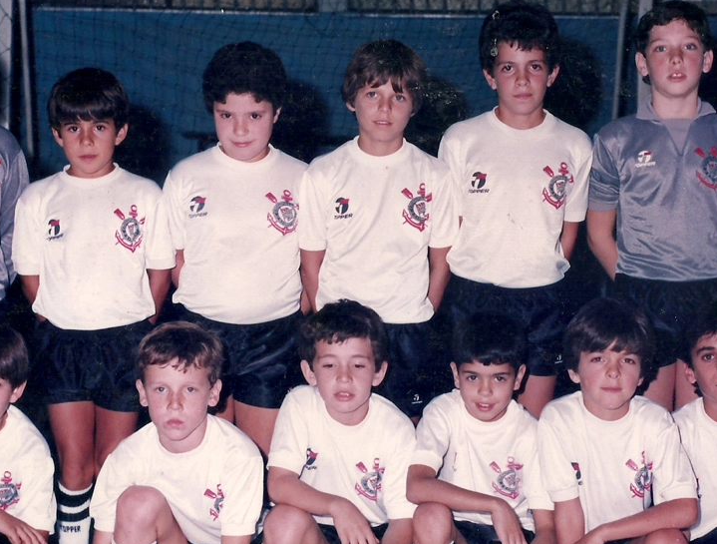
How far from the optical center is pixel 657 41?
129 inches

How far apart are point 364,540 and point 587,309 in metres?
0.95

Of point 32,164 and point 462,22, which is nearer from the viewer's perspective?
point 32,164

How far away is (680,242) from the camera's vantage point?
10.6 feet

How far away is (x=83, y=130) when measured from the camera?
3374 millimetres

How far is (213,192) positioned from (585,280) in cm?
356

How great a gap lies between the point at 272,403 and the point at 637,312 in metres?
1.22

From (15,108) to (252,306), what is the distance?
2.84m

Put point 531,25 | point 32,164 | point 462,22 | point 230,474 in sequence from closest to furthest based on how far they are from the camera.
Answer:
point 230,474, point 531,25, point 32,164, point 462,22

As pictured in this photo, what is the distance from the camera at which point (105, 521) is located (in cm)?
283

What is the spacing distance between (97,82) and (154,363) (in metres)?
1.02

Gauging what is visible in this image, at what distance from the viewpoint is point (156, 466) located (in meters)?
2.90

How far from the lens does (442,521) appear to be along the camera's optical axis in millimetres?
2775

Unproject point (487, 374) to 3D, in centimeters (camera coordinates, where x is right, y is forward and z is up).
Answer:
(38, 298, -30)

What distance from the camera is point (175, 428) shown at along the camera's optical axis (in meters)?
2.85

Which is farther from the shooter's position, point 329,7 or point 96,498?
point 329,7

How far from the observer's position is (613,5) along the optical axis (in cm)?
851

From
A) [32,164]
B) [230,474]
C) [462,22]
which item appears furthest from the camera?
[462,22]

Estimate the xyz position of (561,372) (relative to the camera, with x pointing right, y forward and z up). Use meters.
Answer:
(0.75, 3.70, -0.37)

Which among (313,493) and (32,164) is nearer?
(313,493)

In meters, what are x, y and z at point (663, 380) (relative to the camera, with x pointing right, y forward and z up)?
(1.01, 3.32, -0.36)

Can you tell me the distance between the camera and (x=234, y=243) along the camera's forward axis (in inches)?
132

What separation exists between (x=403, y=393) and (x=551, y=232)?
742 mm
